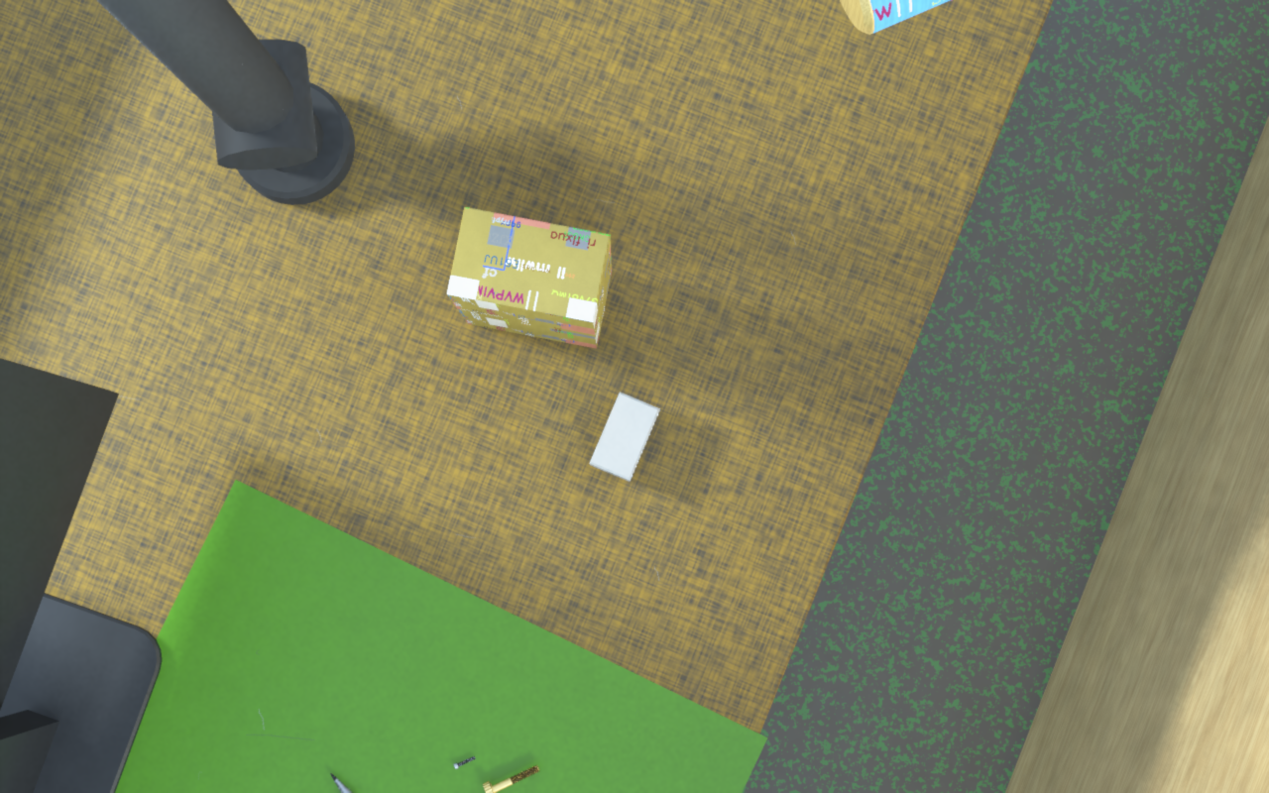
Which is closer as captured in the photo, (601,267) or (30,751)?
(601,267)

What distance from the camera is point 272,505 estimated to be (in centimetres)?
143.4

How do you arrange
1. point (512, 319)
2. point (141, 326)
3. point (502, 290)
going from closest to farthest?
point (502, 290) → point (512, 319) → point (141, 326)

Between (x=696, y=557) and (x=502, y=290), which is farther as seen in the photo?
(x=696, y=557)

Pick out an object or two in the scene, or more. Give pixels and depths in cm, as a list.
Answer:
- bolt (510, 780): 141.0 cm
- block (625, 436): 140.4 cm

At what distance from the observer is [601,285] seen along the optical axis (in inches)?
50.84

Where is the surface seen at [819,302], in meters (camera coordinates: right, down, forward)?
(0.138, -0.070, 1.449)

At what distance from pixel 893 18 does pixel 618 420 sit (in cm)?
40.5

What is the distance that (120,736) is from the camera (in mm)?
1411

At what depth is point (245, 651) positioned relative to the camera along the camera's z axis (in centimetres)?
142.6

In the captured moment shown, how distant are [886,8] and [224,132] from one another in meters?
0.457

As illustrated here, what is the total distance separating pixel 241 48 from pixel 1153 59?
132.6 centimetres

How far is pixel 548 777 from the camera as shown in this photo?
1.420 meters

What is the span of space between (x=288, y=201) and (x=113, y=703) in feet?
1.277

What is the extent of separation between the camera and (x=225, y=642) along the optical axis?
1427 millimetres

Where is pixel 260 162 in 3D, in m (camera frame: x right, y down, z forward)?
(-0.255, -0.160, 1.321)

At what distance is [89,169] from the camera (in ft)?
4.767

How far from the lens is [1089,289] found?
214.9 centimetres
